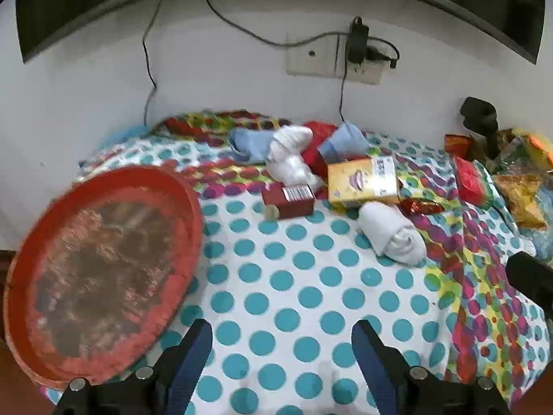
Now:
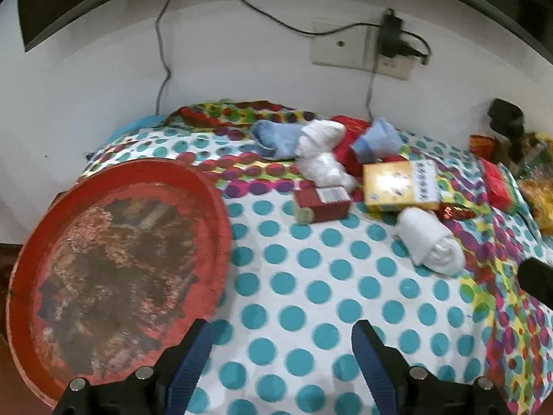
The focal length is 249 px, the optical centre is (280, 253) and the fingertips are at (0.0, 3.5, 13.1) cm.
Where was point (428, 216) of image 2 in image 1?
[388, 208]
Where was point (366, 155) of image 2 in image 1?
[331, 156]
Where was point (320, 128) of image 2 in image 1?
[290, 133]
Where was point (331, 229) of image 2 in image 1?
[297, 225]
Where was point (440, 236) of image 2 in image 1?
[399, 227]
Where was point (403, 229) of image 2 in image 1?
[364, 221]
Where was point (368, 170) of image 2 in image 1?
[332, 169]
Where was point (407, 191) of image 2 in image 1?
[368, 187]
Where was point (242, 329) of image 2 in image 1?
[211, 313]
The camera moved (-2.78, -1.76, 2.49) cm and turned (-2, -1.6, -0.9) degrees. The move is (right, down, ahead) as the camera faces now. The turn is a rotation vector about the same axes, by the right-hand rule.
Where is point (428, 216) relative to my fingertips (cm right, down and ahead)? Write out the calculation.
In image 1: (388, 208)
Lens distortion: too large to triangulate
Estimated depth ≈ 23.2 cm
Right of the camera ≈ 15.9 cm
Down from the camera ≈ -4.0 cm
From the fingertips = (right, down, depth) − fingertips = (15.9, -4.0, 23.2) − (0.0, 3.5, 13.1) = (15.9, -7.5, 10.1) cm
Between the fingers? no
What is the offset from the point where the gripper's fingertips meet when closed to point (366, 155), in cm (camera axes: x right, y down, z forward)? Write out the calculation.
In image 1: (331, 156)
Lens distortion: too large to triangulate
Estimated depth ≈ 28.9 cm
Right of the camera ≈ 11.0 cm
Down from the camera ≈ -12.6 cm
From the fingertips = (right, down, depth) − fingertips = (11.0, -12.6, 28.9) − (0.0, 3.5, 13.1) = (11.0, -16.1, 15.8) cm
Between the fingers? no
